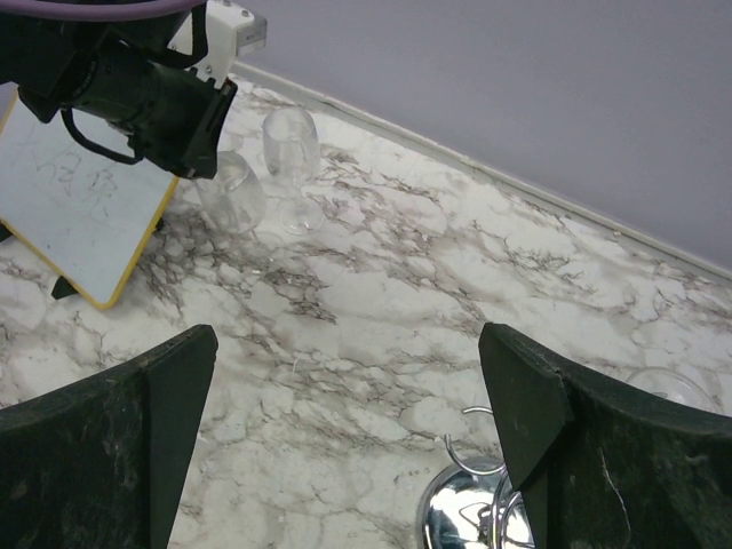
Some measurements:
Operator: Taking the surface at column 181, row 159 as the closer one, how much farther is the surface at column 679, row 173 in cm?
Robot: approx. 20.0 cm
Operator: Taking the surface at column 191, row 406 as the closer one, how much farther is the surface at column 37, row 382 in cm?
Robot: approx. 41.2 cm
Operator: Taking the surface at column 283, row 474 as the closer one, how much farther is the surface at column 167, row 270 in cm?
Robot: approx. 11.6 cm
Operator: Distance of the surface at column 669, row 375 from the lens in cm?
Robot: approx. 57.3 cm
